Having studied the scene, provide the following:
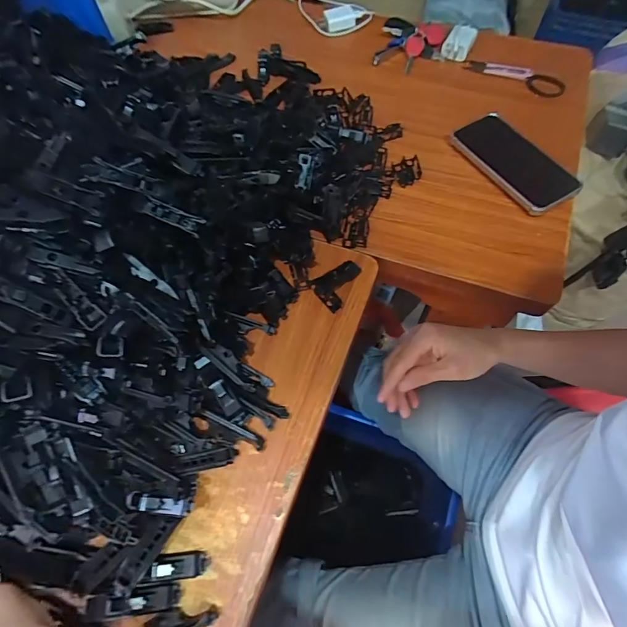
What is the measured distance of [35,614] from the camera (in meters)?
0.246

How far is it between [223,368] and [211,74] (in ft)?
1.712

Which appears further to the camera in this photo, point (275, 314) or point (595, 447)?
point (275, 314)

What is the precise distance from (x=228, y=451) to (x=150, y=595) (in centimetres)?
12.5

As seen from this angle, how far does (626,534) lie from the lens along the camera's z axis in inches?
8.74

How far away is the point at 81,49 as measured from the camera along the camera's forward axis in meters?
0.463

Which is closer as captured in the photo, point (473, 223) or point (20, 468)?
point (20, 468)

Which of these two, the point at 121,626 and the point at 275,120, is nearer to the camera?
the point at 121,626

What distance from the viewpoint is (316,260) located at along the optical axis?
47.0 cm

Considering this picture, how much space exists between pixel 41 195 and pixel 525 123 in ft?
1.949

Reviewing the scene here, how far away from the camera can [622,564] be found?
0.219m

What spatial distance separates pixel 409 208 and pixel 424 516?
575mm

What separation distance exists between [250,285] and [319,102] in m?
0.322

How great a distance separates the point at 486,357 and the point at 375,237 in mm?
196

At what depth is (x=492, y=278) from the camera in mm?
445

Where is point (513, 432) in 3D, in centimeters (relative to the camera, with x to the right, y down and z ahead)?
(23.7, 14.2, 46.6)

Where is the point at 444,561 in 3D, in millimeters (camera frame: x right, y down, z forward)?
(156, 296, 468)

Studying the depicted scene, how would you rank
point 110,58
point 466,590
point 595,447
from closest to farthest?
point 595,447
point 466,590
point 110,58

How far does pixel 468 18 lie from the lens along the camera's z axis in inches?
61.78

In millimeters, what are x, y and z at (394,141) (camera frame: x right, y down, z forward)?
(112, -239, 544)

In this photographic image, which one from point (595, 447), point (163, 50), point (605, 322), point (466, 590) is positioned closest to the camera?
point (595, 447)

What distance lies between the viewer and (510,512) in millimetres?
374

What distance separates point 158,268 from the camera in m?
0.391
